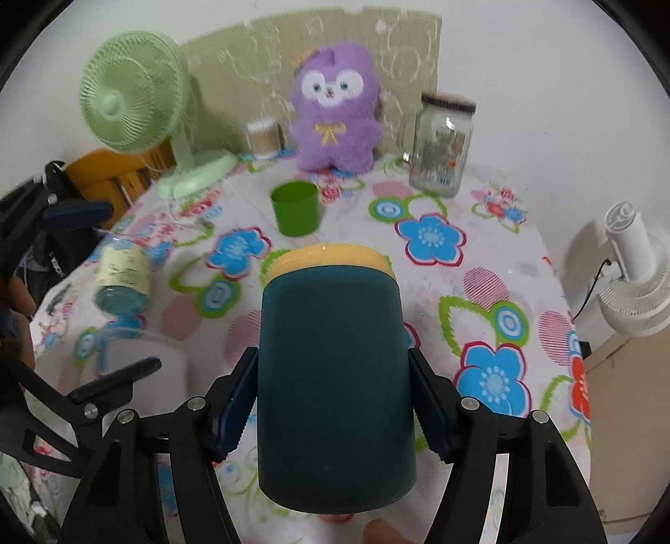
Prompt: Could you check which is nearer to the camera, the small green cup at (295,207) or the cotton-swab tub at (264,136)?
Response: the small green cup

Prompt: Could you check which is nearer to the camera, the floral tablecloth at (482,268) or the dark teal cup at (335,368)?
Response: the dark teal cup

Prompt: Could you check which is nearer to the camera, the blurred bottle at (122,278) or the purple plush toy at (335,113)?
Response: the blurred bottle

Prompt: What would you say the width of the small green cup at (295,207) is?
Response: 47 millimeters

